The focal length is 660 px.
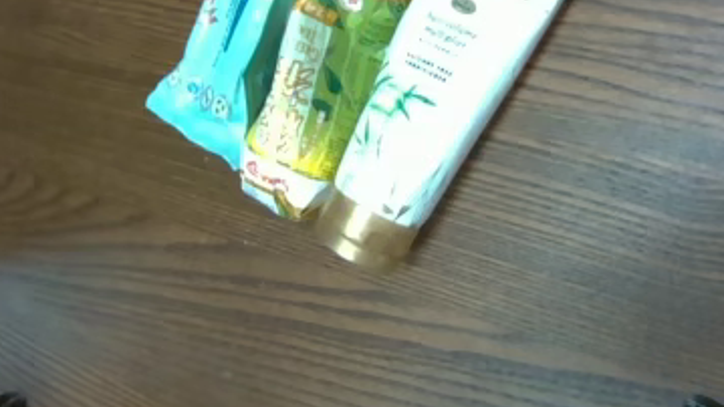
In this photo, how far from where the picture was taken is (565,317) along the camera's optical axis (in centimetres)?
31.2

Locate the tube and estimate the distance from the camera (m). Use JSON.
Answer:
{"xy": [468, 25], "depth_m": 0.297}

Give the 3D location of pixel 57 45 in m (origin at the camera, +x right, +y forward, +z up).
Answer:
(-0.223, 0.471, 0.116)

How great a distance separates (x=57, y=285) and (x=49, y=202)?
61 mm

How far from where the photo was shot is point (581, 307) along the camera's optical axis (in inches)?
12.15

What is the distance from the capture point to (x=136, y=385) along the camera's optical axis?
17.36 inches

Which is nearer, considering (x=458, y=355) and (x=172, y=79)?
(x=458, y=355)

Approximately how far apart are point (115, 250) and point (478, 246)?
0.256 metres

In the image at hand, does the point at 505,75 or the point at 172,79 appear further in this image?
the point at 172,79

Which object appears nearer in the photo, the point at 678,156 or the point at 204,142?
the point at 678,156

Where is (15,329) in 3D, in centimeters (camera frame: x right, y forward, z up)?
(-26.8, 49.9, -9.7)

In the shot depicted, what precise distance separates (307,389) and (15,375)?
0.876 feet

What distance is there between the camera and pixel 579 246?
0.309 metres

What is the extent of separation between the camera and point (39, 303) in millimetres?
484

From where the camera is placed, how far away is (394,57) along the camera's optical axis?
30.9 cm

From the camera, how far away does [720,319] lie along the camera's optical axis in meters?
0.282

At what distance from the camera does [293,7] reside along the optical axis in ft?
1.042

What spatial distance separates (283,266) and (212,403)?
10.4 cm
